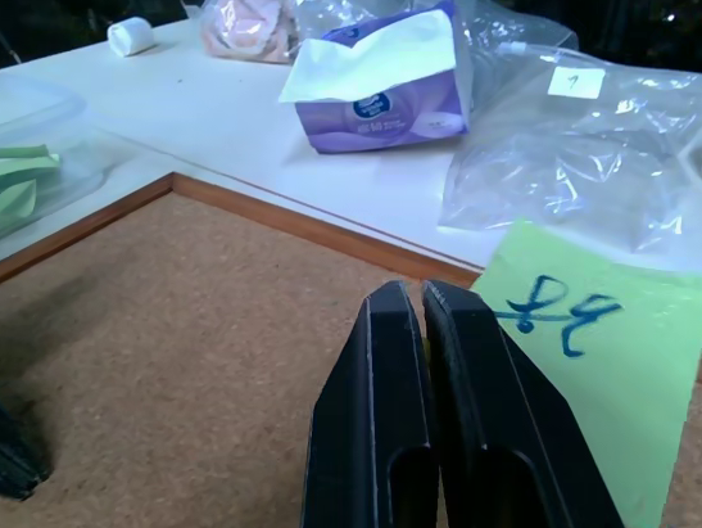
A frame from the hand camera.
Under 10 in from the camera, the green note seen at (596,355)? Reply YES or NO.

YES

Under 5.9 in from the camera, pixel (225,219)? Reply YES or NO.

NO

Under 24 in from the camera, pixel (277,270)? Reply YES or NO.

YES

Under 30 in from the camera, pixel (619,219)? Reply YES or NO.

YES

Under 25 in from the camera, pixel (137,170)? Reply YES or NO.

YES

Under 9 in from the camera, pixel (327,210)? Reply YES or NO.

NO

